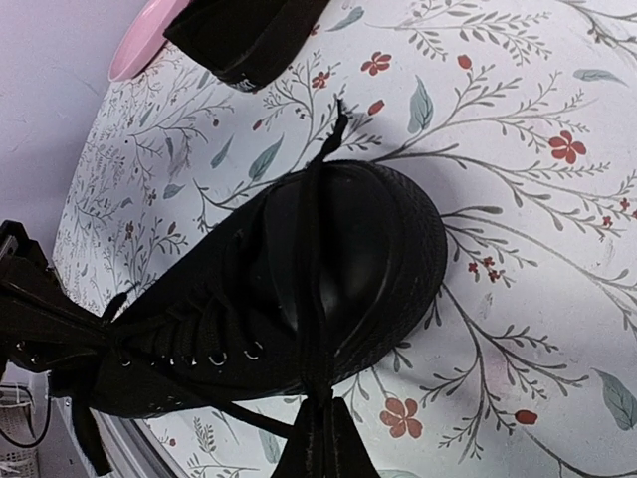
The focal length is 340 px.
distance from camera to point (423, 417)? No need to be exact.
11 centimeters.

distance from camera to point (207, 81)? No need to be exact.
26 centimeters.

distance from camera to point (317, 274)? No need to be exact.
11 centimeters.

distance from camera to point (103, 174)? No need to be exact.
37 centimeters.

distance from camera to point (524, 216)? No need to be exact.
11 centimeters.

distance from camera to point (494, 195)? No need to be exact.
12 centimeters.

